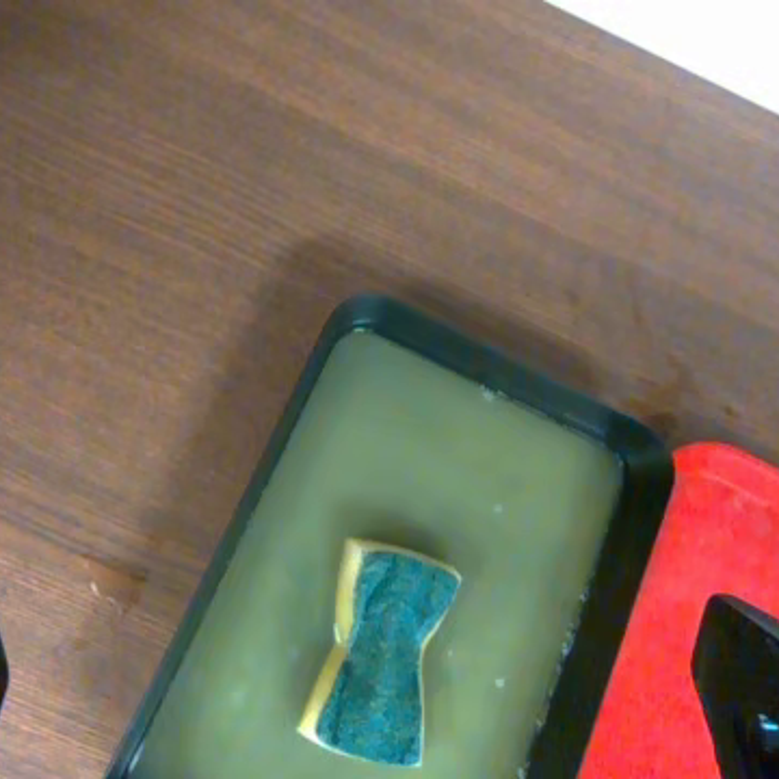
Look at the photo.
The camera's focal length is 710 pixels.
- Which direction and how far sideways to align the fingertips with the red tray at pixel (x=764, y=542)? A rough figure will do. Reply in plain English.
- Measured sideways from the fingers, the position of the red tray is 23 cm to the right.
- Which direction and how far sideways to align the fingertips with the sponge? A rough figure will do. Reply in plain English.
- Measured sideways from the fingers, the position of the sponge is 2 cm to the right.
- Need depth of the sponge from the camera. A rough figure will do. Reply in plain English.
- The distance between the camera and the sponge comes out to 33 cm.
- Work out how far the red tray is from the camera's viewpoint. A rough figure will do. Reply in plain English.
- From where the picture was taken, the red tray is about 39 cm away.
